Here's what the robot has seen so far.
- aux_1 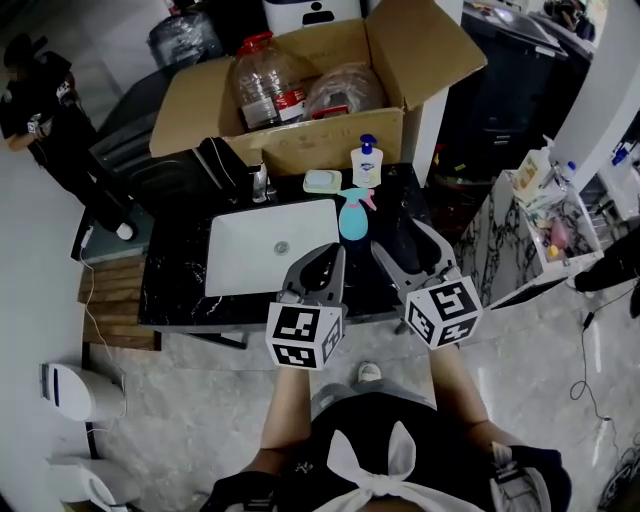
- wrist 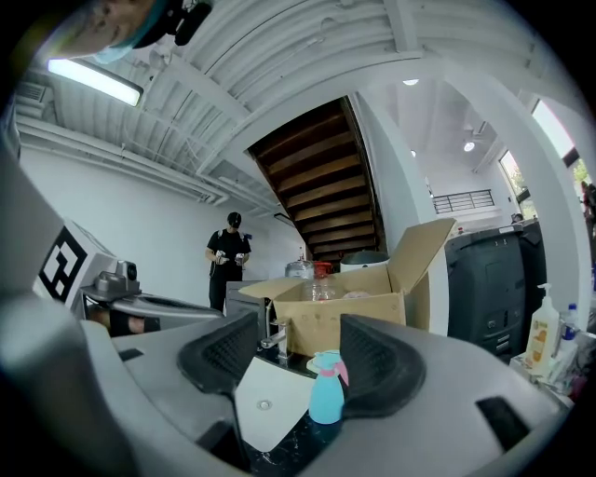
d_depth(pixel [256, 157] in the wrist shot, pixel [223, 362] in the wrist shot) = 1.54 m.
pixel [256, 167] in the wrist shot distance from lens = 1.75 m.
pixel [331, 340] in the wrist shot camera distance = 0.44 m.
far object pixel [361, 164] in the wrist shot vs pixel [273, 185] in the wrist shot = Pixel [273, 185] in the wrist shot.
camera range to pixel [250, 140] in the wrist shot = 1.31 m.
